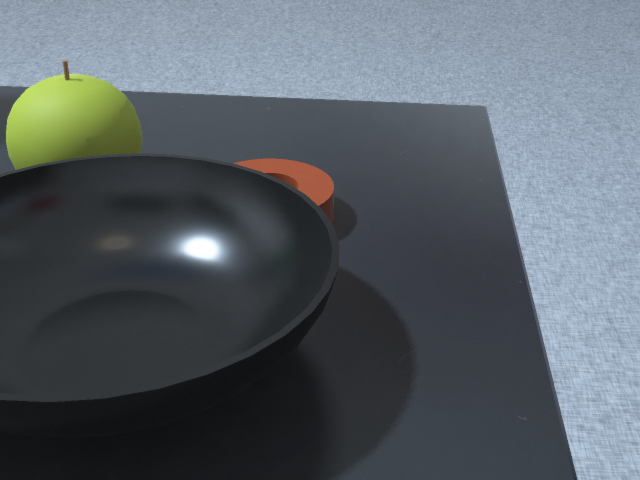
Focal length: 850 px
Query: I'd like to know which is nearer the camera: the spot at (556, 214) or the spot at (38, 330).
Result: spot at (38, 330)
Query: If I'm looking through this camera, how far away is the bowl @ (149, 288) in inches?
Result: 15.2
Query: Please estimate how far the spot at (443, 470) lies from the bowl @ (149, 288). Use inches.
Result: 6.4
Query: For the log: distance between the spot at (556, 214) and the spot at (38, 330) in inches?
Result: 80.6
